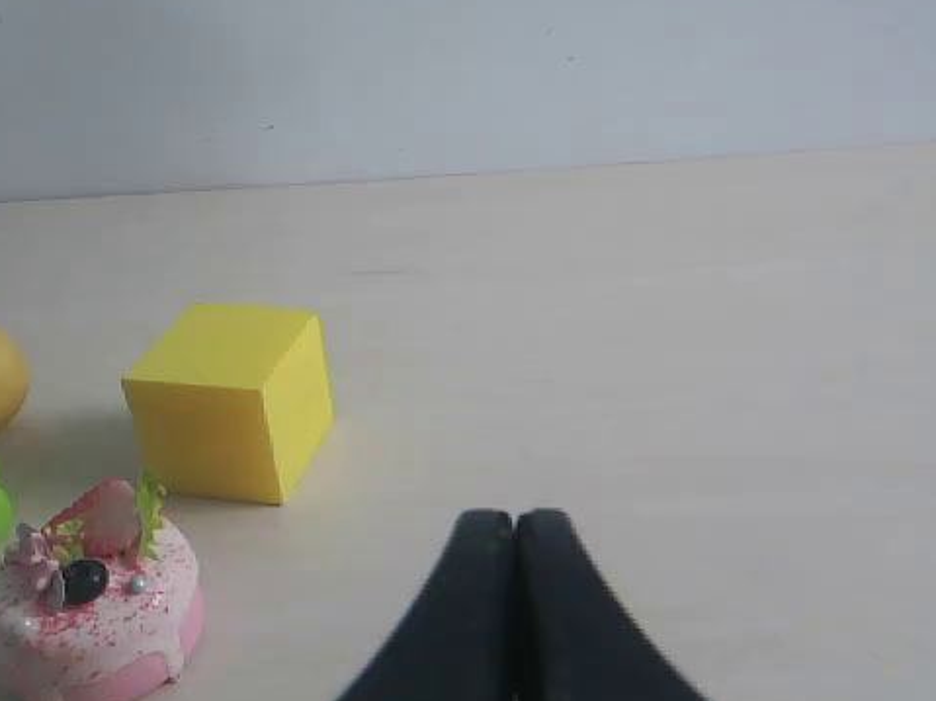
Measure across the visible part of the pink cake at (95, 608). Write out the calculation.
Real size ≈ 6.4 cm
Edges: (51, 519), (140, 697)
Apparent size = √((140 - 51)² + (697 - 519)²) = 199 px
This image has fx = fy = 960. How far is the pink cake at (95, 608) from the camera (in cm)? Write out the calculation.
Depth = focal length · real size / apparent size = 960 · 6.4 / 199 = 30.9 cm
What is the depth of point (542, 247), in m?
0.589
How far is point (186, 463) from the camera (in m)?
0.391
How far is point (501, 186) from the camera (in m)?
0.668
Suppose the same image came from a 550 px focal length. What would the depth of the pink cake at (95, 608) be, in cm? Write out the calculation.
Depth = focal length · real size / apparent size = 550 · 6.4 / 199 = 17.7 cm
